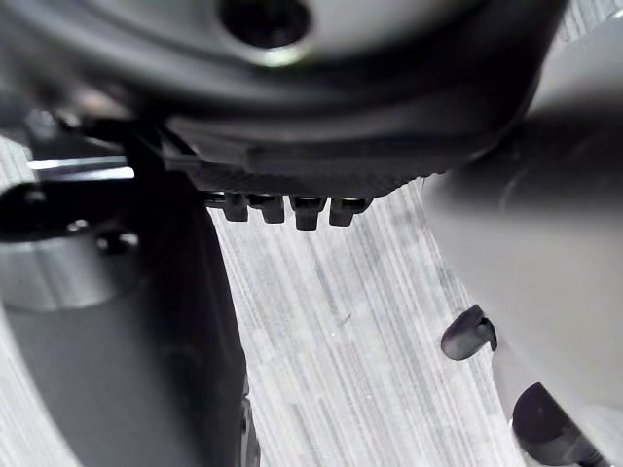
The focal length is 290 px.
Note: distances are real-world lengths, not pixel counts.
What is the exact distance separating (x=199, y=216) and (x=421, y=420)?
0.841 metres

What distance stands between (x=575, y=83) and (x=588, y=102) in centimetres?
1.0

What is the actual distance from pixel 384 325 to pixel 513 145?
2.089 ft

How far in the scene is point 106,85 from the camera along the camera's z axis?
48 millimetres

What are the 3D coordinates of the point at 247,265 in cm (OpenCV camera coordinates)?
(-16.0, 6.2, 67.9)

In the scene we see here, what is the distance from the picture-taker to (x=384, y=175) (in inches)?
2.67

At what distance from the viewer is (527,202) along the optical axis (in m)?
0.079

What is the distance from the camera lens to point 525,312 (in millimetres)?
90

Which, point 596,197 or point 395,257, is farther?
point 395,257

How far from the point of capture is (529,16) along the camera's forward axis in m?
0.046

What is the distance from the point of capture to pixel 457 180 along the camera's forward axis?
0.101 metres

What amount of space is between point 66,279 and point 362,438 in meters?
0.885

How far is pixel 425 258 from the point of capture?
2.034 feet

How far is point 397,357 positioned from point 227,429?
26.96 inches

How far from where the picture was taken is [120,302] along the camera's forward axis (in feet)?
0.175

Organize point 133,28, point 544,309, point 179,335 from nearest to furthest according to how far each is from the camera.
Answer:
point 133,28
point 179,335
point 544,309

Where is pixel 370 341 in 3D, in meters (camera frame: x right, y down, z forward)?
(0.124, 0.242, 0.689)

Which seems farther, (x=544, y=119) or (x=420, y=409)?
(x=420, y=409)

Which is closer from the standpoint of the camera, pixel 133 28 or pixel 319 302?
pixel 133 28

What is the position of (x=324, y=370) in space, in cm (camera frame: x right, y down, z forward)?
(1.8, 32.3, 72.5)

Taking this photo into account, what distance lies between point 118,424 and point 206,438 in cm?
2.1

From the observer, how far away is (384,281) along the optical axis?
647 millimetres

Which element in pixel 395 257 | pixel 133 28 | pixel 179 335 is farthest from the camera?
pixel 395 257
